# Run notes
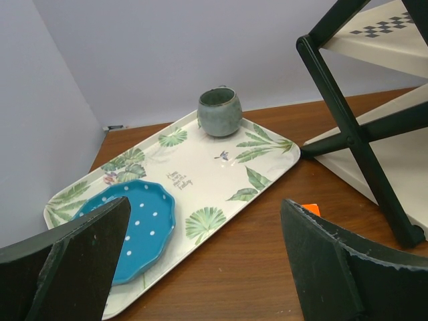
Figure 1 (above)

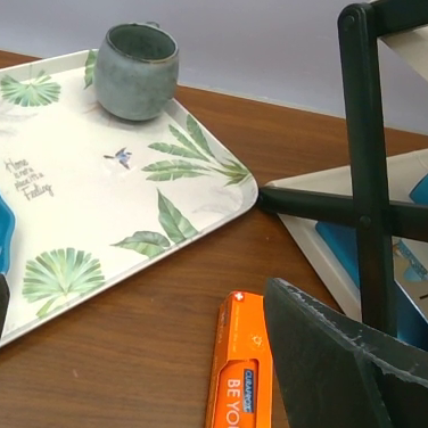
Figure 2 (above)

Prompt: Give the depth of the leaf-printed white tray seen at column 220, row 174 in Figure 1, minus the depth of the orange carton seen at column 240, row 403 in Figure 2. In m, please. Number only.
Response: 0.178

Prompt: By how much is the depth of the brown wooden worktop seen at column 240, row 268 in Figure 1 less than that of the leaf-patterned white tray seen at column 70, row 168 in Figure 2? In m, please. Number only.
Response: 0.091

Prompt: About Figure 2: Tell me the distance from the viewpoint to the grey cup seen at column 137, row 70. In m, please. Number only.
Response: 0.458

